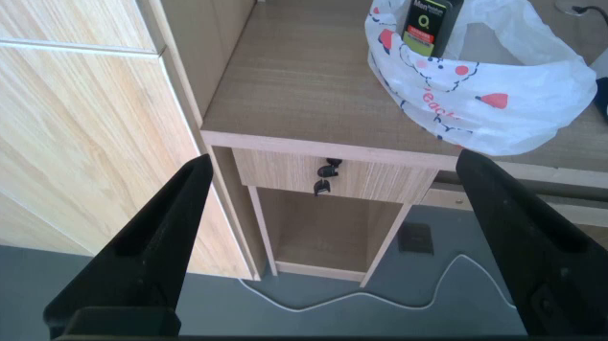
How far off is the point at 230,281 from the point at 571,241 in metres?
1.014

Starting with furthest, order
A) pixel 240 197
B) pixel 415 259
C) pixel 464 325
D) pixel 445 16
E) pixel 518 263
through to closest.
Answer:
pixel 415 259
pixel 464 325
pixel 240 197
pixel 445 16
pixel 518 263

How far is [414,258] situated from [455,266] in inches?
5.16

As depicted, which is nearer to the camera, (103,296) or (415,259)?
(103,296)

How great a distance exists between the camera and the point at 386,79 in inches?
15.32

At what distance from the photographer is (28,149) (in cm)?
47.9

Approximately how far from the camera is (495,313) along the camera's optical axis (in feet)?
3.129

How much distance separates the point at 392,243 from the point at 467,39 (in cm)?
73.4

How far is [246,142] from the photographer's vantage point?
1.356 ft

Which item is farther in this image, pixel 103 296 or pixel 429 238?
pixel 429 238

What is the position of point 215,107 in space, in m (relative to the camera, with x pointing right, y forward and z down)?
(-0.119, 0.431, -0.083)

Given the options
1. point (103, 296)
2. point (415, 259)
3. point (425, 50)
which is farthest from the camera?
point (415, 259)

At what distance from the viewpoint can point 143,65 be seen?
33.1 centimetres

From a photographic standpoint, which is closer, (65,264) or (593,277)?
(593,277)

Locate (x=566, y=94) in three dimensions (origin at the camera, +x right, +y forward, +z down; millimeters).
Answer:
(259, 313, -75)

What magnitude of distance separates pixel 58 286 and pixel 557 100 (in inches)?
50.30

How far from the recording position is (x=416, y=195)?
19.56 inches

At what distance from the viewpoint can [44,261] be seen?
3.311 ft

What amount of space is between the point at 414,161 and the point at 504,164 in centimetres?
10.7

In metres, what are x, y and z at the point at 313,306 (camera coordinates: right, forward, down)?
(0.030, 0.954, 0.419)

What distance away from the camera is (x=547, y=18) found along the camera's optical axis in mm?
579

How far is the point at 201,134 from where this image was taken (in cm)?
41.4

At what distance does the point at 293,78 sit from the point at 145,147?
233 mm
